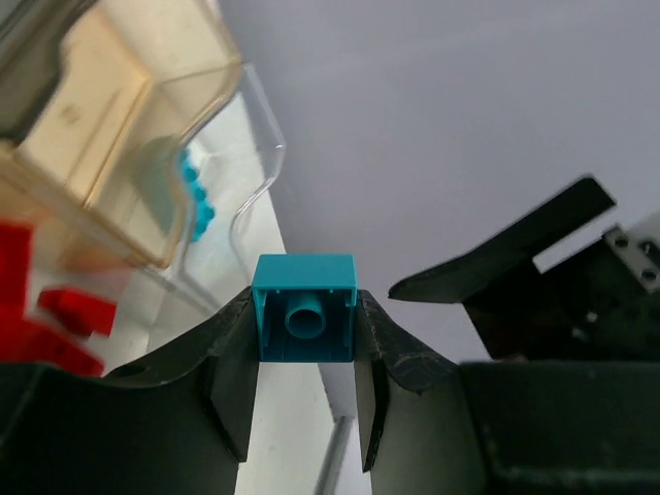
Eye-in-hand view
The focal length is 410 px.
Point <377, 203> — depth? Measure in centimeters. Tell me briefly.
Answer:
The estimated depth of point <377, 203> from the camera is 47.9 centimeters.
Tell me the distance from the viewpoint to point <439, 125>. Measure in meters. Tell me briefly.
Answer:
From where the picture was taken, point <439, 125> is about 0.427 meters away.
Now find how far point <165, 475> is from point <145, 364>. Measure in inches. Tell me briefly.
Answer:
The distance separating point <145, 364> and point <165, 475> is roughly 0.8 inches.
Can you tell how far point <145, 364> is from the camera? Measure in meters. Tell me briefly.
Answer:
Point <145, 364> is at a depth of 0.077 meters.
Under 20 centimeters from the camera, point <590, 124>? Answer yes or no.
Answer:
No
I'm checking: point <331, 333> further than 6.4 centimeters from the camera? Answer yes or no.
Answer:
Yes
